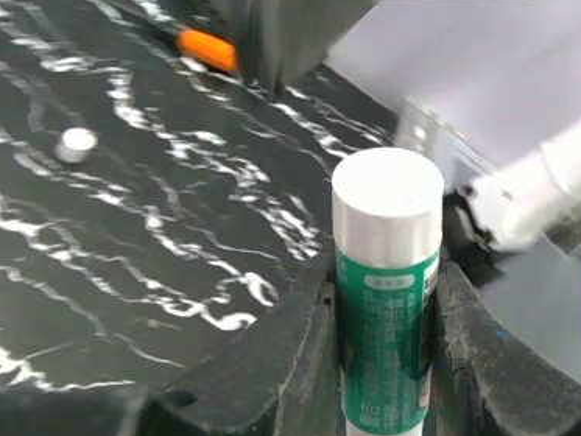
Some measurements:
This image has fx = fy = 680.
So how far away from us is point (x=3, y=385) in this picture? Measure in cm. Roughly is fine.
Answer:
Approximately 46cm.
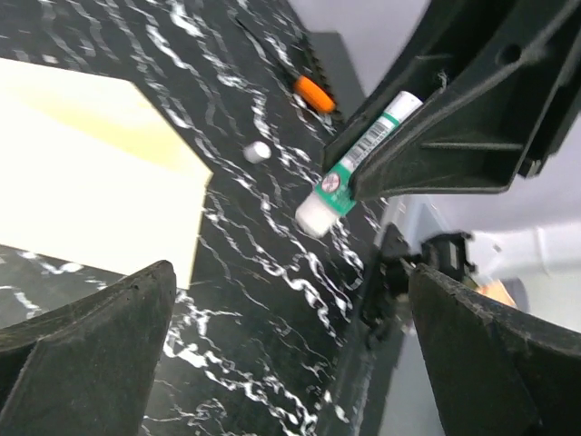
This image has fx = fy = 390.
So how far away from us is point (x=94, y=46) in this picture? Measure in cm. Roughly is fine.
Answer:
Approximately 37cm.
